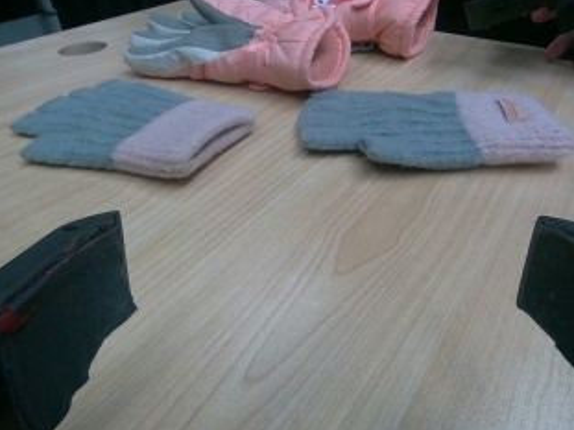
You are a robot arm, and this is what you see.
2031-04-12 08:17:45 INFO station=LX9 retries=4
Figure out whether point 464,200 or point 6,71 is nearer the camera. Point 464,200
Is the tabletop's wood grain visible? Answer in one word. Yes
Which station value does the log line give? LX9
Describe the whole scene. Two knitted gloves in grey-blue with pale pink cuffs lie on a light wooden table. Behind them are puffier pink gloves, one showing a grey palm side. Dark gripper jaws poke in at the left and right edges.
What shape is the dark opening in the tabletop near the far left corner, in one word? Round
What's the camera depth reading for the grey palm seen at 215,37? Around 32 cm
i need the depth for point 30,274 Around 6 cm
Work out which of point 569,41 and the pink cuff seen at 183,137 is closer to the camera. The pink cuff seen at 183,137
